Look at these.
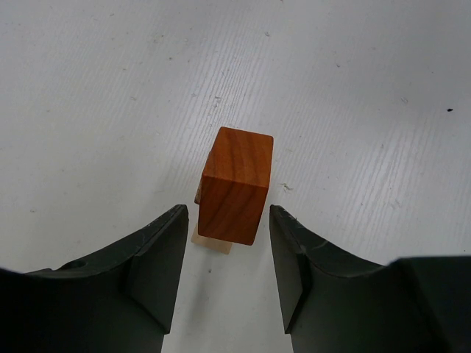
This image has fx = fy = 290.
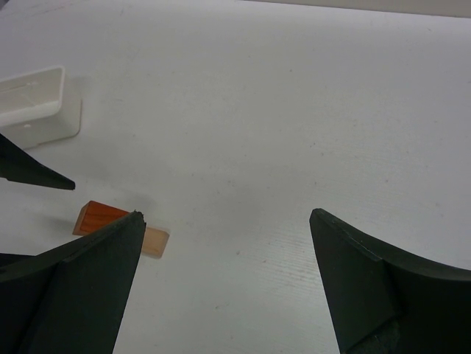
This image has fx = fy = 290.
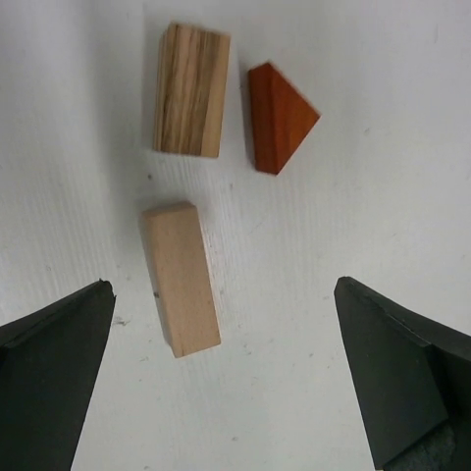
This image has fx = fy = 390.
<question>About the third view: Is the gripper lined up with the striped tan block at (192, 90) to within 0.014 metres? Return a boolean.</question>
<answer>False</answer>
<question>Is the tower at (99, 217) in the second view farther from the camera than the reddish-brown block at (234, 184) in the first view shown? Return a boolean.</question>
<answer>True</answer>
